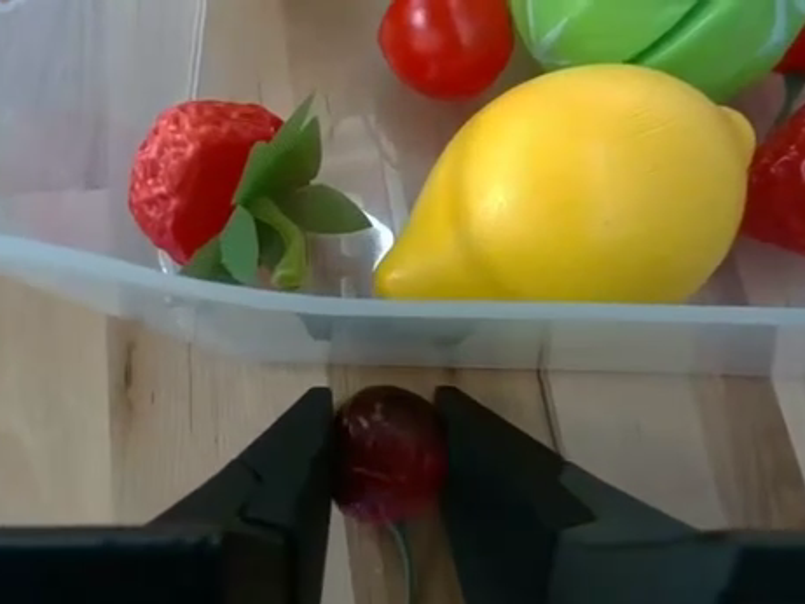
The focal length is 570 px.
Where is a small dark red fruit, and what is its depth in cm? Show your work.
Position in the image: (388, 456)
Edges: (389, 523), (393, 387)
Span in pixels = √((393 - 389)² + (523 - 387)²) = 136 px
Real span ≈ 2.3 cm
Depth = focal length · real span / span in pixels = 570 · 2.3 / 136 = 9.6 cm
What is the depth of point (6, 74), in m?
0.127
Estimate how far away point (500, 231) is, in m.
0.079
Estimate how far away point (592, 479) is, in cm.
7.0
